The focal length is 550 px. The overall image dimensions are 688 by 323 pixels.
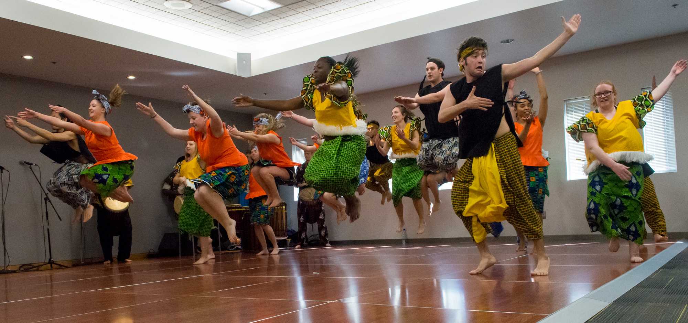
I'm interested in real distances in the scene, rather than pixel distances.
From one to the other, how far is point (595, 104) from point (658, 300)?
2369 mm

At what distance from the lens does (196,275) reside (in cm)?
448

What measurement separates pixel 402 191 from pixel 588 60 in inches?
163

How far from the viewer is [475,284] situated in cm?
285

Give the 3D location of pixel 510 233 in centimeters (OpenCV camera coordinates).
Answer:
(271, 118, 891)

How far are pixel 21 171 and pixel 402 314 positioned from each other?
26.9 ft

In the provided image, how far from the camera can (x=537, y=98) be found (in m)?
8.85

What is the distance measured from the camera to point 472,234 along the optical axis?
3.41 metres

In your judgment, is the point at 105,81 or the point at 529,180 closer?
the point at 529,180

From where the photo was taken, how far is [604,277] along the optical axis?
2844mm

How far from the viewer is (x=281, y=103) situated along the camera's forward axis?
438cm

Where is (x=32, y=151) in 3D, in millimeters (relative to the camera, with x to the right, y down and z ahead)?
(-4908, -163, 8617)

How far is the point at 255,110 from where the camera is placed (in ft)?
40.0

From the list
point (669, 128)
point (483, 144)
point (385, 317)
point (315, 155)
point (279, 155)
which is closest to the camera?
point (385, 317)

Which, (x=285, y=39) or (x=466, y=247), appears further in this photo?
(x=285, y=39)

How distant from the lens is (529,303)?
7.10 ft

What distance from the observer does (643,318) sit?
6.05 ft

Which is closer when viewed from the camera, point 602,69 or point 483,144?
point 483,144

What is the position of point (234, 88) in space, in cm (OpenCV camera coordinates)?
(-196, -130, 977)

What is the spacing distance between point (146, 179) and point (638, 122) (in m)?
8.39

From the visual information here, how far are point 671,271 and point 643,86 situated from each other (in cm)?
571

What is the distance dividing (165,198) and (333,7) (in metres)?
5.20

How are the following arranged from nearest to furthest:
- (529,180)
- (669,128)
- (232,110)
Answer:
(529,180)
(669,128)
(232,110)
